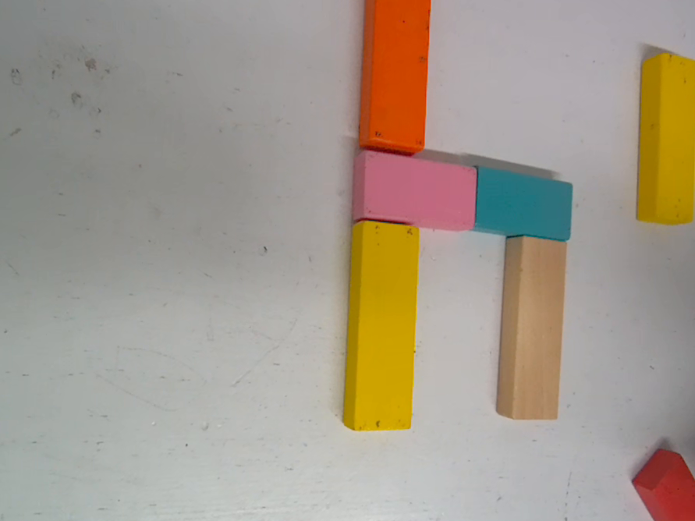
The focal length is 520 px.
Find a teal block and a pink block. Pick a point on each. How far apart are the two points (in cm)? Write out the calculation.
Teal block: at (525, 204), depth: about 26.4 cm
Pink block: at (410, 191), depth: about 24.2 cm
Offset in the image plane: about 6.0 cm
Depth offset = 26.4 - 24.2 = 2.2 cm
Straight-line distance = sqrt(offset in the image plane^2 + depth offset^2) = sqrt(6.0^2 + 2.2^2) = 6.4 cm
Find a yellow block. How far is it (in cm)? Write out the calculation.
Position in the image: (384, 243)
Edge pixels: (349, 324), (415, 328)
Span in pixels = sqrt((415 - 349)^2 + (328 - 324)^2) = 66 px
Actual span: about 3.1 cm
Distance from the camera = focal length * actual span / span in pixels = 520 * 3.1 / 66 = 24.4 cm
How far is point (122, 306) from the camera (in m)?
0.214
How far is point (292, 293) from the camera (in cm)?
23.8
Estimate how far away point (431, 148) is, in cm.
26.1
